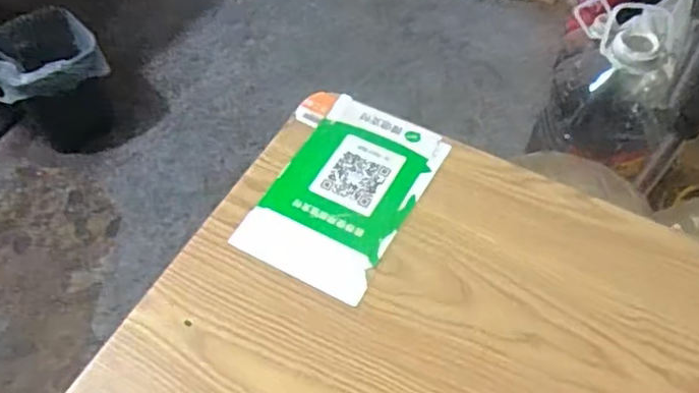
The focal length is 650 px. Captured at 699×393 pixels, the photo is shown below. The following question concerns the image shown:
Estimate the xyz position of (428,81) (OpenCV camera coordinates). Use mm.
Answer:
(230, -332, 1881)

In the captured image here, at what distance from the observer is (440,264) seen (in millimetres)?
652

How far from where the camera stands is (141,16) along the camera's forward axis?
6.488 ft

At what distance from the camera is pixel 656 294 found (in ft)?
2.079

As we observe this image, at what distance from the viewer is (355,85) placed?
6.130ft

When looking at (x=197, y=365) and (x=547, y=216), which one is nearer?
(x=197, y=365)

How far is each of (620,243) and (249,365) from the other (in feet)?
1.265

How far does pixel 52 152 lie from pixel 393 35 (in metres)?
1.043

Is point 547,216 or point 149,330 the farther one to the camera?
point 547,216

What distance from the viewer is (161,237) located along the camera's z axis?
1.547 m

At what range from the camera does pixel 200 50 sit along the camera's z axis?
1.929 meters

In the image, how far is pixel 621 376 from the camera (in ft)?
1.905

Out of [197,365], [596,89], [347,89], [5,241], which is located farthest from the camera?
[347,89]

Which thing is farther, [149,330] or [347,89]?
[347,89]

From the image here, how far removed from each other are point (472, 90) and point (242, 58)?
683 millimetres

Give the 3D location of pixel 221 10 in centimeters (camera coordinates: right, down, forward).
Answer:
(-40.5, -58.6, 204.5)

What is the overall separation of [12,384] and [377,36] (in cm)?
136.7

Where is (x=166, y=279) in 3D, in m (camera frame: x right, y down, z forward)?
(-0.181, 0.082, 0.640)

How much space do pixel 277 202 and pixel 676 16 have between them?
1.405 m

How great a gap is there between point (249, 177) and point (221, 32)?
55.04 inches

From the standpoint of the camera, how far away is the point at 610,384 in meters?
0.577

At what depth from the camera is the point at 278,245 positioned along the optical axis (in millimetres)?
657

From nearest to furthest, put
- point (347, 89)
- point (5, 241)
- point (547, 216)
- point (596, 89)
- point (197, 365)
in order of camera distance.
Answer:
point (197, 365), point (547, 216), point (596, 89), point (5, 241), point (347, 89)
